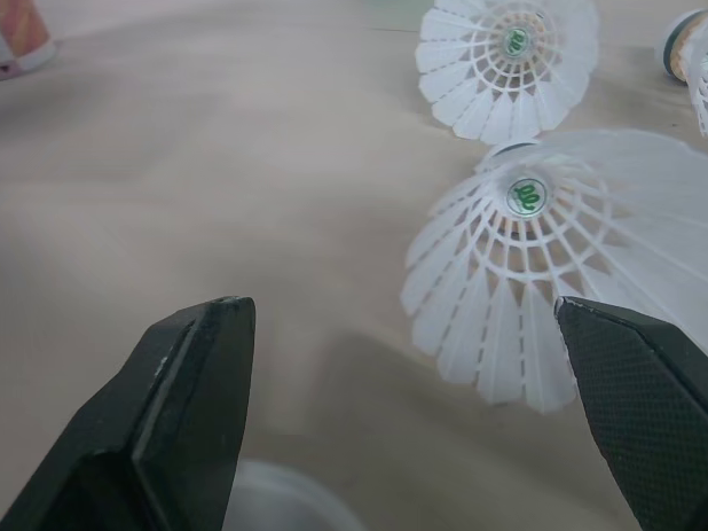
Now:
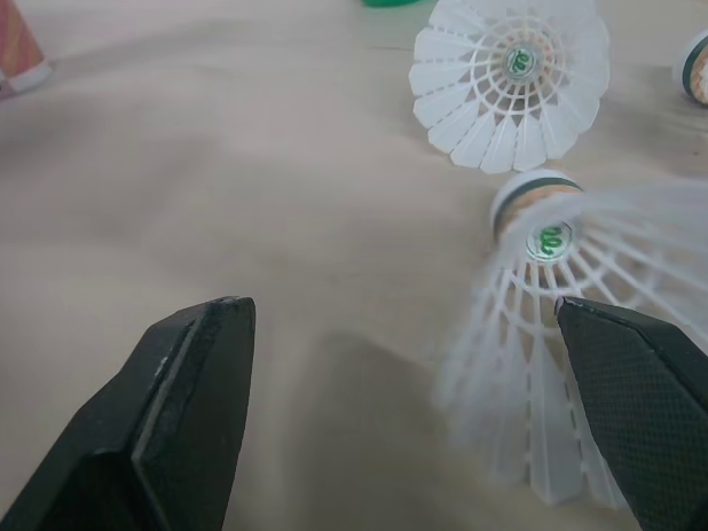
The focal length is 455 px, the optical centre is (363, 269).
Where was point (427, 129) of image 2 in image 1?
[431, 103]
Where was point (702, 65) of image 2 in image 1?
[681, 45]
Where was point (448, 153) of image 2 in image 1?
[451, 126]
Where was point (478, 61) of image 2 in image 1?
[477, 41]
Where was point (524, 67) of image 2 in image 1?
[519, 47]
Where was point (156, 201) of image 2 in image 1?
[179, 170]
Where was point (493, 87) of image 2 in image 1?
[490, 66]
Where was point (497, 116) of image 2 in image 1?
[495, 92]
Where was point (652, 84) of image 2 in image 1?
[637, 63]
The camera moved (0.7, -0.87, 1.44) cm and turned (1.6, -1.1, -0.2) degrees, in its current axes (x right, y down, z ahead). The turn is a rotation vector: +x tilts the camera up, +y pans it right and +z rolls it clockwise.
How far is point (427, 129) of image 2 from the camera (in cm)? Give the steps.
Same point in image 1: (431, 103)
Lens distortion: small
Without the rotation = (431, 103) rotated by (-1.6, 1.1, 0.2) degrees = (440, 117)
Shift in x = 440 - 427 = 13 px
Pixels from centre = 440 - 363 = 77 px
Depth = (focal length · move right - pixels from centre · move ahead) / shift = (455 · 0.7 - 77 · 1.44) / 13 = (318.5 - 110.88) / 13 = 207.62 / 13 = 16.0 cm
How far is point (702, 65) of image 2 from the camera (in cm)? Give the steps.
Same point in image 1: (681, 45)
Lens distortion: small
Without the rotation = (681, 45) rotated by (-1.6, 1.1, 0.2) degrees = (691, 59)
Shift in x = 691 - 702 = -11 px
Pixels from centre = 691 - 363 = 328 px
Depth = (focal length · move right - pixels from centre · move ahead) / shift = (455 · 0.7 - 328 · 1.44) / (-11) = (318.5 - 472.32) / (-11) = -153.82 / (-11) = 14.0 cm
